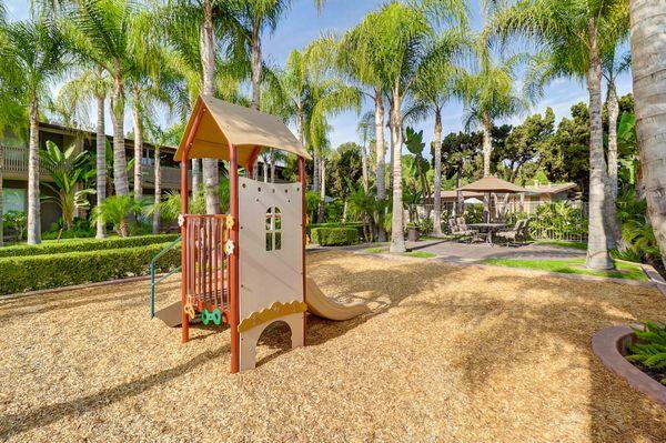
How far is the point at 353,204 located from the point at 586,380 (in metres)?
13.5

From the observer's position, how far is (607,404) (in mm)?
2945

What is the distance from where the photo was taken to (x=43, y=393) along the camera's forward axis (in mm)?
3291

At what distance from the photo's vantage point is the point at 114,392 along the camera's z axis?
3303mm

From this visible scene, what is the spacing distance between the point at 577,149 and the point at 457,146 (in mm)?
14356

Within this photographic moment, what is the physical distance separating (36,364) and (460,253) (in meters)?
11.8

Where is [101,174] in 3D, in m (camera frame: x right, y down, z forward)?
(-9.52, -1.92, 13.24)

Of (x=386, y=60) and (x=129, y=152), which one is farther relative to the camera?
(x=129, y=152)

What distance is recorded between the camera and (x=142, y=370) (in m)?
3.78

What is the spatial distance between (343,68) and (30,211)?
12.4 m

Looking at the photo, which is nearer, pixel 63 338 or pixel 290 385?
pixel 290 385

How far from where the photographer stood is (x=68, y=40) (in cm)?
1088

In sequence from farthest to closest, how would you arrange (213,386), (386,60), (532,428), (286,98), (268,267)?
(286,98)
(386,60)
(268,267)
(213,386)
(532,428)

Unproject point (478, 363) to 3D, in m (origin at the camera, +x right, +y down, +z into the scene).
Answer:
(1.74, 1.70, 3.84)

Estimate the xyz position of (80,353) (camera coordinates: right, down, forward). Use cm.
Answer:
(-333, 174, 424)

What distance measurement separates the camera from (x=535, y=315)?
17.7 ft

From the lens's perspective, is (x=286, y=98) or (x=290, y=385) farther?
(x=286, y=98)

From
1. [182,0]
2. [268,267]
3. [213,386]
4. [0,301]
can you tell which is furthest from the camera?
[182,0]

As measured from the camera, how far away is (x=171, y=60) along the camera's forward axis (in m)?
13.4

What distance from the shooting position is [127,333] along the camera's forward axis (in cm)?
492

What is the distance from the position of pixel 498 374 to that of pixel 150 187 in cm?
2475

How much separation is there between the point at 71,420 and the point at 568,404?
4.52 m

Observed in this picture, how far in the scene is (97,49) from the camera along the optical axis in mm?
11164
